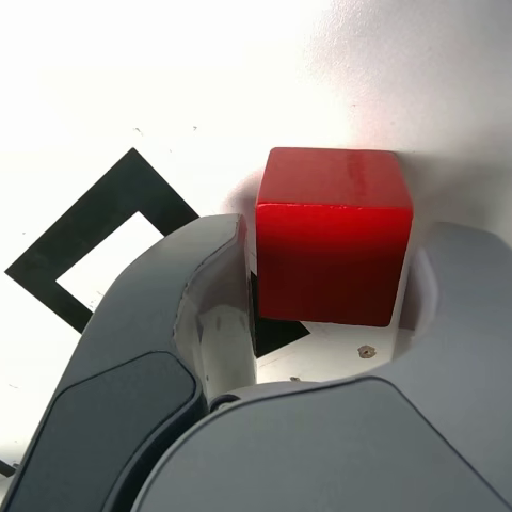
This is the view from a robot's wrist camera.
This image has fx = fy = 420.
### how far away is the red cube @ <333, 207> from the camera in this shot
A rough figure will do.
about 10 cm

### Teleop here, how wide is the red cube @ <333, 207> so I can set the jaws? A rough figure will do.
about 4 cm

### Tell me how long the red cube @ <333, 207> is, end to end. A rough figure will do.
about 5 cm

